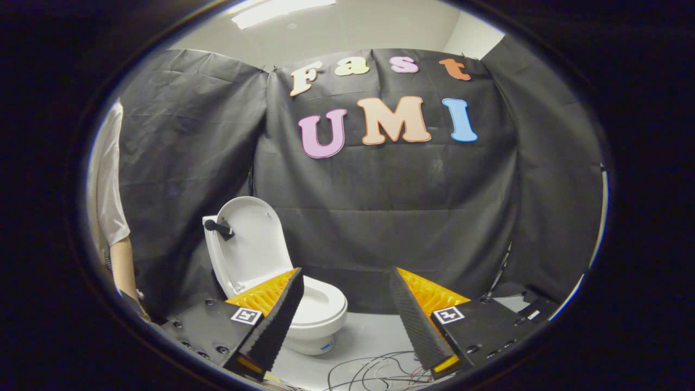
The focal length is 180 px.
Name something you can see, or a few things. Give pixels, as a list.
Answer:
- short sleeve (109, 179)

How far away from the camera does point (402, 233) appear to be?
84.8 cm

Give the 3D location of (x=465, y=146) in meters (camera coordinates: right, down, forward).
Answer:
(0.551, -0.311, 0.702)

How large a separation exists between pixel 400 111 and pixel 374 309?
1.315 m

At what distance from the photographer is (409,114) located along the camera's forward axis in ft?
2.398

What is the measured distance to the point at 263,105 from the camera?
0.901 meters

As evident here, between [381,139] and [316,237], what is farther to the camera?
[316,237]

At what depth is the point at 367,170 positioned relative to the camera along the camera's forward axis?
0.846 meters

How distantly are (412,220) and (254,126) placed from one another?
1.098m

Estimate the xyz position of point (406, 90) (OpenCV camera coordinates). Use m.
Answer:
(0.281, -0.660, 0.715)

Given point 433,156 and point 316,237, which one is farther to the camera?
point 316,237

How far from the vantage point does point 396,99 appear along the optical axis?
73.4 centimetres

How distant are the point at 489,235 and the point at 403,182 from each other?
584 millimetres

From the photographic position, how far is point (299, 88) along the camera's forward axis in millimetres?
861

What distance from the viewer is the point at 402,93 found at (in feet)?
2.372

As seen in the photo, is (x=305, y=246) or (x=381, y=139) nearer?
(x=381, y=139)

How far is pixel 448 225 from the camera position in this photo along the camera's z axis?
0.791 m

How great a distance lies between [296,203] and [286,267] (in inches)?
16.02
